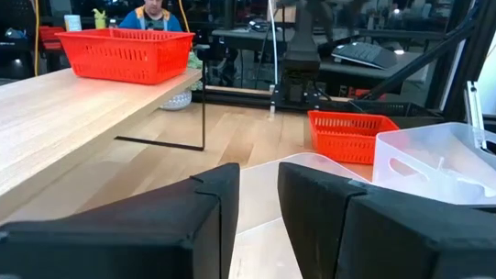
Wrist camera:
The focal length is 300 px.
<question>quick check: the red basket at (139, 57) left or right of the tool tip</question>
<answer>Left.</answer>
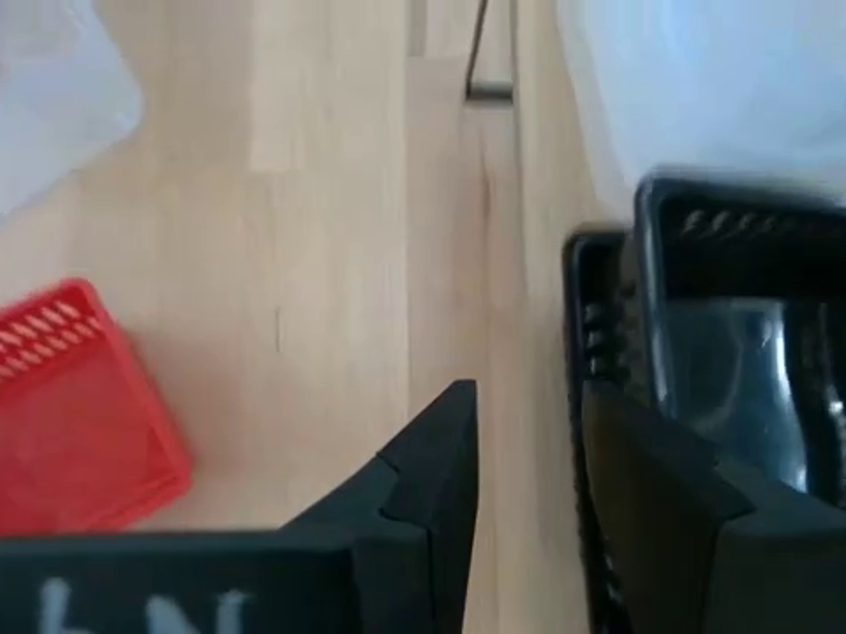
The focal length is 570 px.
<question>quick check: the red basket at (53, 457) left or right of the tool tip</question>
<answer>Left.</answer>
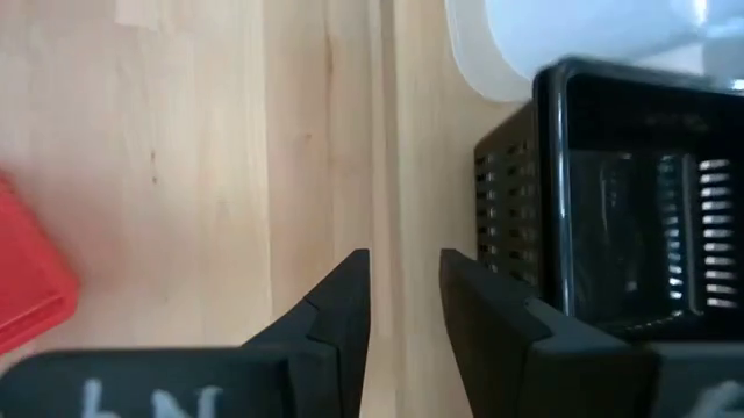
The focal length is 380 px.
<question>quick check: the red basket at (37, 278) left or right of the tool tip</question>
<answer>Left.</answer>
